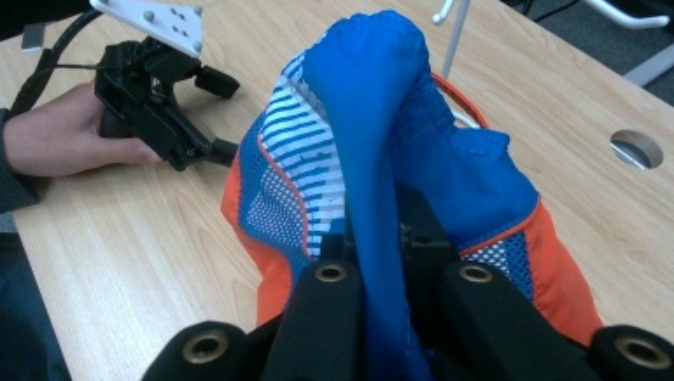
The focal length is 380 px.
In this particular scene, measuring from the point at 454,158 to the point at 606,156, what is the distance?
0.342 metres

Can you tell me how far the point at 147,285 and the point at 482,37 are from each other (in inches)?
17.82

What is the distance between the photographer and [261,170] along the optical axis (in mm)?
122

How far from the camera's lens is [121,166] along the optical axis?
1.193ft

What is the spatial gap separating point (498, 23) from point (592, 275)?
0.330 meters

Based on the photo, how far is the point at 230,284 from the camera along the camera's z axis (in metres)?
0.305

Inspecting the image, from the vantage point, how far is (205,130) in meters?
0.395

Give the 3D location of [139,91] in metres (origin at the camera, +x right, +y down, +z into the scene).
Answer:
(-0.151, -0.076, 0.293)

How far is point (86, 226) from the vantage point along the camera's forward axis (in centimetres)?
33.1

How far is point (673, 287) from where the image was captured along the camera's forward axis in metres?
0.304

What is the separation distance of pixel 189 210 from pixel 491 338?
323 millimetres

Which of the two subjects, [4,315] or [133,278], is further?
[4,315]

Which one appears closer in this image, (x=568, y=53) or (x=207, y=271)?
(x=207, y=271)

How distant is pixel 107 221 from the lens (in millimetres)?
334

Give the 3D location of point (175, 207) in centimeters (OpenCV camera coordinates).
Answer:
(-14.4, 1.5, 34.1)

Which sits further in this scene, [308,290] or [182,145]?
[182,145]

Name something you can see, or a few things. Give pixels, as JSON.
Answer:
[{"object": "cap", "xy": [384, 163]}]

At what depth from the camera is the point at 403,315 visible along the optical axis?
0.247ft
